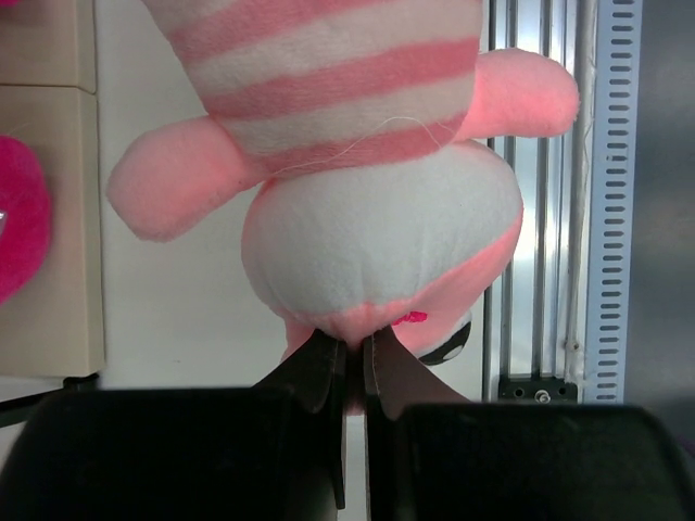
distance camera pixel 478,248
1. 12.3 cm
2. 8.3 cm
1
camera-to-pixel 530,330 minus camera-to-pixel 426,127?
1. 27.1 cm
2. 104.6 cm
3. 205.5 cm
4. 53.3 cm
1
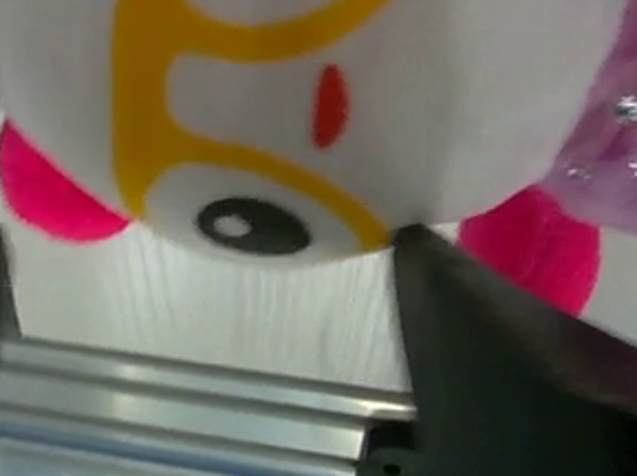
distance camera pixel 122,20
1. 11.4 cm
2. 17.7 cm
1
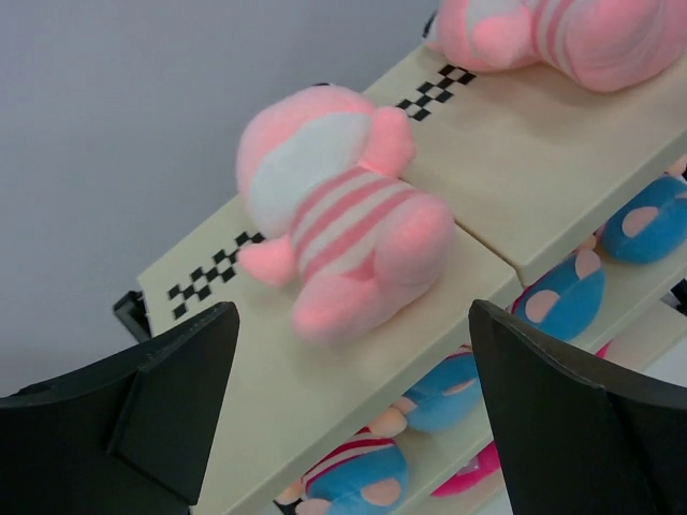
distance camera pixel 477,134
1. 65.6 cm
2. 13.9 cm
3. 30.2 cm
3
